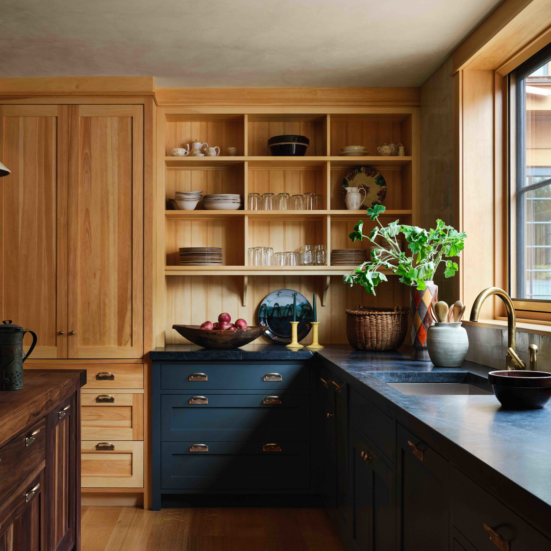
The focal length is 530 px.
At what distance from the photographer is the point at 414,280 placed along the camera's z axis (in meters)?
2.61

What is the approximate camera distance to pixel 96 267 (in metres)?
3.21

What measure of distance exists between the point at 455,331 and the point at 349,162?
4.78 ft

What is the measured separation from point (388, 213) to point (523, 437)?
7.28 ft

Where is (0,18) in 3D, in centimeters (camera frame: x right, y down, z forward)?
(-129, -121, 249)

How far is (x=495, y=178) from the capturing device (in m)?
2.78

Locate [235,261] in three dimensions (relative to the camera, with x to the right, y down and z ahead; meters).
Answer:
(-0.27, -0.10, 3.63)

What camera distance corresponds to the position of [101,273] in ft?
10.5

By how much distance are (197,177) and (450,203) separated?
5.54ft

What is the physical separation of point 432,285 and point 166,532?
1.93 meters

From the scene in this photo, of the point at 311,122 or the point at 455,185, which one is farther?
the point at 311,122

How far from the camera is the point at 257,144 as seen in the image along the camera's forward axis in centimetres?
367

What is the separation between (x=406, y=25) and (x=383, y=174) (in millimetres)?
1220

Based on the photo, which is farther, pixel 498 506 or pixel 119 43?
pixel 119 43

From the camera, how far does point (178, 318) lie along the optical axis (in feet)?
11.9

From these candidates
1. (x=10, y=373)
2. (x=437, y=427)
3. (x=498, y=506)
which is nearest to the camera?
(x=498, y=506)

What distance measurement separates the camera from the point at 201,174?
12.0ft

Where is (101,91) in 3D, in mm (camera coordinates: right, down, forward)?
(-1049, -1114, 3207)

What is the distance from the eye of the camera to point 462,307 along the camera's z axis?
249 cm

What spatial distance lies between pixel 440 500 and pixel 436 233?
143 centimetres

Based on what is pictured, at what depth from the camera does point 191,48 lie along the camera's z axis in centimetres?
283

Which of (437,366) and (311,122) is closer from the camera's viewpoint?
(437,366)

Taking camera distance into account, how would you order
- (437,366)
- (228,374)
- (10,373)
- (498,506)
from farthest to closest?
1. (228,374)
2. (437,366)
3. (10,373)
4. (498,506)
